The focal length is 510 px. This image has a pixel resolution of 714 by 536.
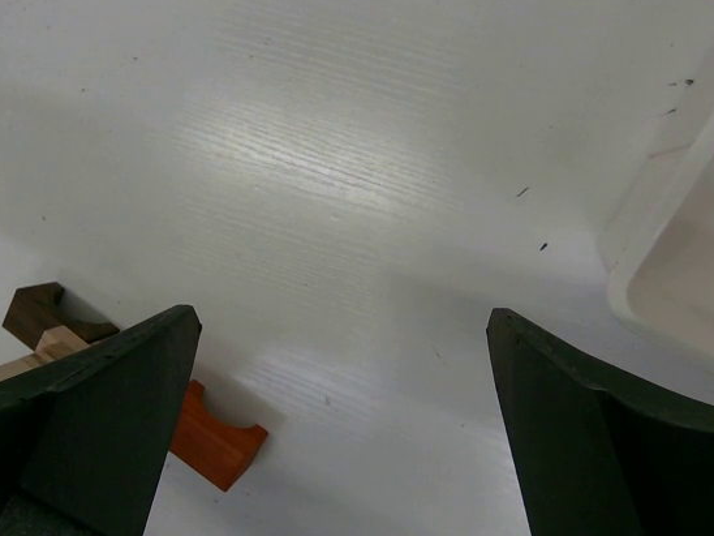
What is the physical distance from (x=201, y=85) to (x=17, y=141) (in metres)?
0.144

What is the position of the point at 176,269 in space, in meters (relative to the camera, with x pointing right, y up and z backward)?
(-0.112, -0.001, -0.319)

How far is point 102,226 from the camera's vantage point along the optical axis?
0.330 m

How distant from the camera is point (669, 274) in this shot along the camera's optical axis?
0.244 m

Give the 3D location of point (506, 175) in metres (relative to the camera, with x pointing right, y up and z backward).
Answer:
(0.076, 0.047, -0.259)

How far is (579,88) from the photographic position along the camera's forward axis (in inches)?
9.63

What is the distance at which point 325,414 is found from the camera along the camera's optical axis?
0.997 feet

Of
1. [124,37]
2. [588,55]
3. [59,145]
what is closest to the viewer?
[588,55]

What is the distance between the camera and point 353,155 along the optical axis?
10.99 inches

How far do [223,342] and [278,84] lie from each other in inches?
6.18

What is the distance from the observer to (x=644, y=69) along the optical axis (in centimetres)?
23.6

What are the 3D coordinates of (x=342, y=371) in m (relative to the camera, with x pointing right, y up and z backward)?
(-0.009, -0.059, -0.298)

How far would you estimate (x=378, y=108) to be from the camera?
272 millimetres

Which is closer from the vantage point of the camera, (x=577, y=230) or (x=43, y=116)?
(x=577, y=230)

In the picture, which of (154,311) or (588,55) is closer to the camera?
(588,55)

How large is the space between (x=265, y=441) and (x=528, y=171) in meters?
0.219

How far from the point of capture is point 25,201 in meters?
0.344

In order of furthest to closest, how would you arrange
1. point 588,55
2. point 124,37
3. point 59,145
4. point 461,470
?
point 59,145, point 124,37, point 461,470, point 588,55

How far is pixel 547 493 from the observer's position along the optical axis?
0.339 ft

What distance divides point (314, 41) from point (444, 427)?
22.5cm

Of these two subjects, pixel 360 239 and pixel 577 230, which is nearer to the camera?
pixel 577 230

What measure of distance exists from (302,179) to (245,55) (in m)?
0.079

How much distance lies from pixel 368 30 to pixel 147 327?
0.211 m
